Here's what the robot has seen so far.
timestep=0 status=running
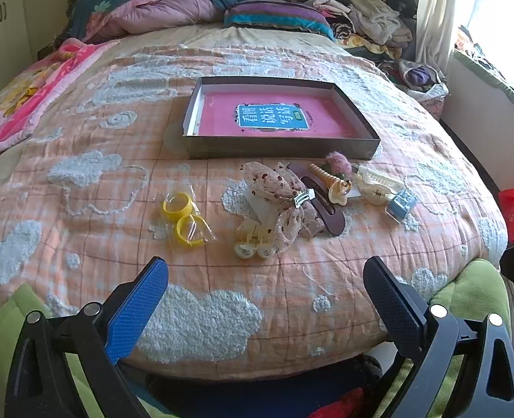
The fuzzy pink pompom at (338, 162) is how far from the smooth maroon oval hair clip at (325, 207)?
roughly 8 centimeters

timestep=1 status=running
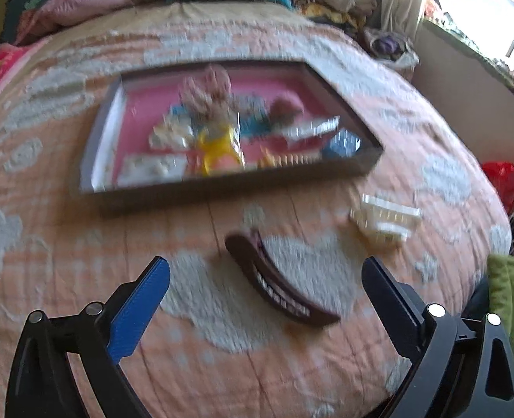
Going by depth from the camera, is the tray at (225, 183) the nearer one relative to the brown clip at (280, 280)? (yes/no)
No

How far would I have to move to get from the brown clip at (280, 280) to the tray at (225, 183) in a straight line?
My estimate is 9 centimeters.

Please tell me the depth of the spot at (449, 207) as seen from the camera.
26 centimeters, roughly.

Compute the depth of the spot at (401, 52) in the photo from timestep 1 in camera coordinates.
It's about 108 centimeters away.

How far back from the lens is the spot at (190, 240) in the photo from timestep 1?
The spot at (190, 240) in the photo from timestep 1 sits about 19 centimeters away.

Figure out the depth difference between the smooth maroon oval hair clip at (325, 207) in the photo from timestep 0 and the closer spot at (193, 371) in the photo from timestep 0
Depth difference is 7 centimeters.

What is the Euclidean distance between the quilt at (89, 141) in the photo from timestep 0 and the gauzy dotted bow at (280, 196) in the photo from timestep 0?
The distance is about 35 centimeters.

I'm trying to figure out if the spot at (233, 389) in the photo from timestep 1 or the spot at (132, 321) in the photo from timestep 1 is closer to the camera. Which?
the spot at (132, 321) in the photo from timestep 1

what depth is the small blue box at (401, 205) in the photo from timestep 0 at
Approximately 28 centimeters.

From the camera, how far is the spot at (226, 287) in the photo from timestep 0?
23 centimeters or so.

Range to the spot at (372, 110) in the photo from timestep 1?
Looks like 34 centimeters.

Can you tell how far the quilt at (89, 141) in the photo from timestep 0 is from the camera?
34 centimeters.

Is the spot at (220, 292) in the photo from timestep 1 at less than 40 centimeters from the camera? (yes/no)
Yes

